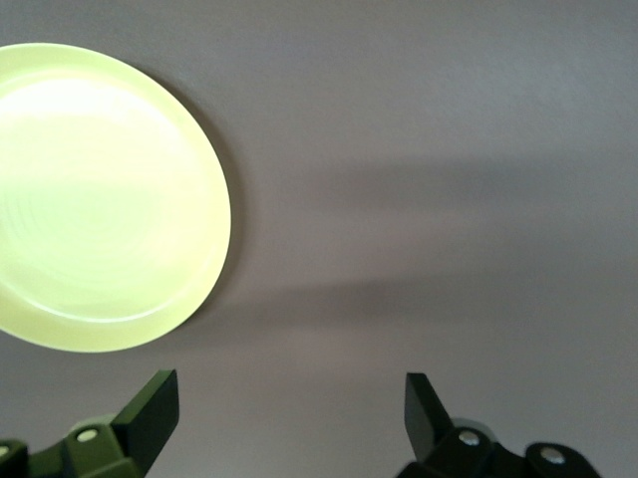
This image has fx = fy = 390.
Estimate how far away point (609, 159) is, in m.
0.264
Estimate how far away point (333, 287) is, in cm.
27.3
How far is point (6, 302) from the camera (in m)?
0.252
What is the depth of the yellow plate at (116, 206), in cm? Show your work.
Actual size ≈ 18.1 cm
Edges: (115, 60), (115, 349)
Size in the image = 349 − 60 = 289 px
Depth = focal length × actual size / size in the image = 390 × 18.1 / 289 = 24.4 cm
